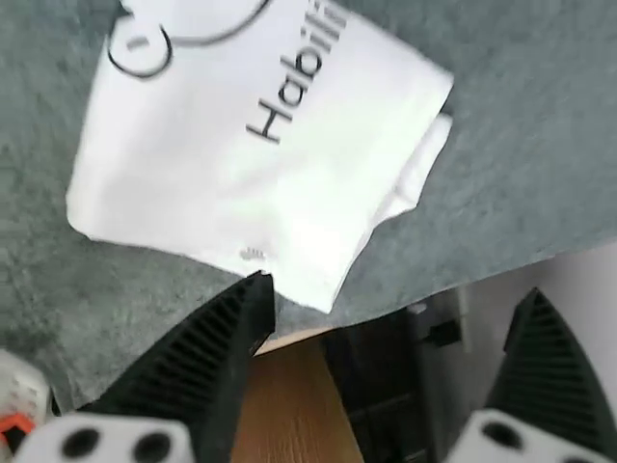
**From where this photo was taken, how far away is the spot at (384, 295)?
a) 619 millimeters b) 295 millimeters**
b

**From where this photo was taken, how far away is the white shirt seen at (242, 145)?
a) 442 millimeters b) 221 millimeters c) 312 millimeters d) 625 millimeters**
b

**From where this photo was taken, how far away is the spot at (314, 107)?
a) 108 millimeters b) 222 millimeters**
b

